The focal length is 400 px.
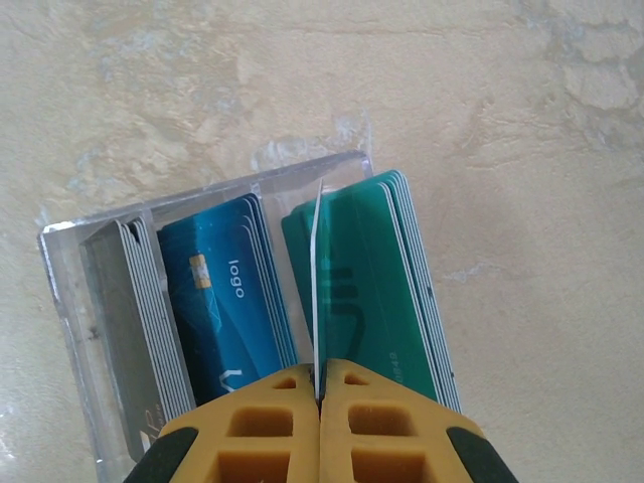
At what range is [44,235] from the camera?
159 mm

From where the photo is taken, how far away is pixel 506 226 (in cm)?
19.3

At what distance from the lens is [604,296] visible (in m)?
0.20

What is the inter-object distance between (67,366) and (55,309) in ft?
0.08

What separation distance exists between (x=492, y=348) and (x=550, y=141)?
10.8 cm

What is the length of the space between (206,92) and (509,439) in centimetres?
21.5

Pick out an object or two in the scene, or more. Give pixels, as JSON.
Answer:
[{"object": "clear box", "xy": [60, 262]}, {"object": "thin credit card", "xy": [316, 292]}]

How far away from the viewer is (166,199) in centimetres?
16.6

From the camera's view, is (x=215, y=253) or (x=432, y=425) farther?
(x=215, y=253)

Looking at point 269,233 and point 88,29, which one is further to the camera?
point 88,29

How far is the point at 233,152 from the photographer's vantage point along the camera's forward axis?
6.81 inches

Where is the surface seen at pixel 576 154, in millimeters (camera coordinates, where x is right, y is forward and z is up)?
(131, 201, 43)

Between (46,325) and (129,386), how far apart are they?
50 mm

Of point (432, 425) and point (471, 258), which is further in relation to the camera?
point (471, 258)

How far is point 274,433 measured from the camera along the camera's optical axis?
0.240 feet

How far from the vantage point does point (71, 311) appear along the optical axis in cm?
16.0

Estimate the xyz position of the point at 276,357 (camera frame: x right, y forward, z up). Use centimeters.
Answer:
(-1.3, 11.9, -3.6)

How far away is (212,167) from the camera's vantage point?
0.562ft
